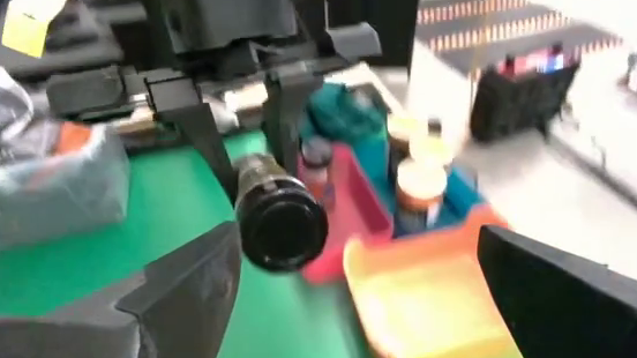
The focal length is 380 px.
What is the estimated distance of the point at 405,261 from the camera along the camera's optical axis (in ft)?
1.57

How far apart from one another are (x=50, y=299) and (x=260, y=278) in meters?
0.27

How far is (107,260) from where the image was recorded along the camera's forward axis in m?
0.54

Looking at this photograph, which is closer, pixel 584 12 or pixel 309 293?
pixel 309 293

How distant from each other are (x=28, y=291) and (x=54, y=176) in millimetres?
158

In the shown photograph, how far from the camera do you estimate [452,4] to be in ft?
11.97

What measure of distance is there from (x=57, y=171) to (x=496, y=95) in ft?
6.04

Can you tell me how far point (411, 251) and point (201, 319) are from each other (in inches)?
16.51

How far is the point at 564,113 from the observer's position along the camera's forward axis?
221.0 centimetres

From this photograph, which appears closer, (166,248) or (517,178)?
(166,248)

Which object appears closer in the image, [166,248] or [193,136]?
[193,136]

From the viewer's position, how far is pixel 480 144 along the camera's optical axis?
6.746ft

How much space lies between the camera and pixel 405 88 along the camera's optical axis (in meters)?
2.55

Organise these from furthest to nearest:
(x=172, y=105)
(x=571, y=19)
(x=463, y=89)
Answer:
(x=571, y=19)
(x=463, y=89)
(x=172, y=105)

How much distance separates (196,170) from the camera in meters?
0.67

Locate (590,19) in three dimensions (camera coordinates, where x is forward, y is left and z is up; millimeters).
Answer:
(3239, -2412, 1417)

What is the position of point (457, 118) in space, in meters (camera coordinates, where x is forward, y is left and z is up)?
(2.254, -0.842, 0.366)

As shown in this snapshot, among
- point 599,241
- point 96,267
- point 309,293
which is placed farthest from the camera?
point 599,241

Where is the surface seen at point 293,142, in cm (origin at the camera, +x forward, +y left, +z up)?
(23.2, 1.5, 2.2)

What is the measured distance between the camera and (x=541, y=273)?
0.262ft

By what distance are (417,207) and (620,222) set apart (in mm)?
1663

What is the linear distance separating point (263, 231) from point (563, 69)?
216.6cm

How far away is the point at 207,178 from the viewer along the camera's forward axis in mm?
651
